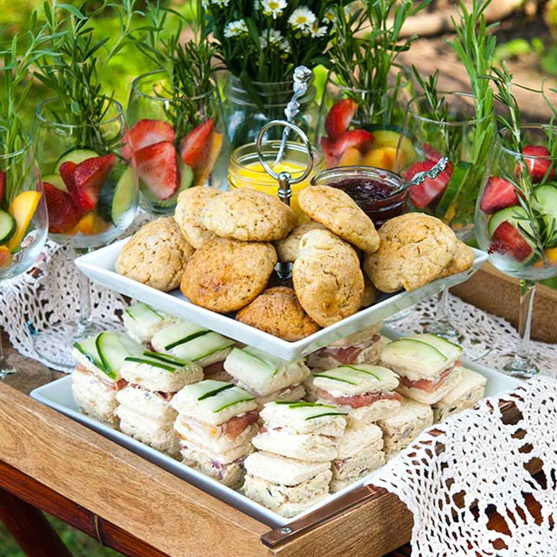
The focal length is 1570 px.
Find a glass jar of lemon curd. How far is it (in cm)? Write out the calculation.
Location: (265, 182)
Opposite edges: (228, 166), (324, 169)
Size in pixels = √((324 − 228)² + (169 − 166)²) = 96 px
Real size ≈ 7.5 cm
Distance = focal length × real size / size in pixels = 1570 × 7.5 / 96 = 122.7 cm
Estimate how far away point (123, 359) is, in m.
1.177
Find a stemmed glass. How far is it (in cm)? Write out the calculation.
Location: (82, 201)
Opposite edges: (71, 365), (106, 100)
Size in pixels = √((106 − 71)² + (365 − 100)²) = 267 px
Real size ≈ 21.3 cm
Distance = focal length × real size / size in pixels = 1570 × 21.3 / 267 = 125.2 cm
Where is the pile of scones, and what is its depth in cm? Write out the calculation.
Location: (272, 235)
Opposite edges: (121, 254), (472, 260)
Size in pixels = √((472 − 121)² + (260 − 254)²) = 351 px
Real size ≈ 24.8 cm
Distance = focal length × real size / size in pixels = 1570 × 24.8 / 351 = 110.9 cm
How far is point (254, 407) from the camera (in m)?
1.119
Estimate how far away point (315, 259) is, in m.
1.072
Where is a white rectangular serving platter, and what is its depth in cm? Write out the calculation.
Location: (208, 484)
Opposite edges: (34, 397), (518, 384)
Size in pixels = √((518 − 34)² + (397 − 384)²) = 484 px
Real size ≈ 35.1 cm
Distance = focal length × real size / size in pixels = 1570 × 35.1 / 484 = 113.9 cm
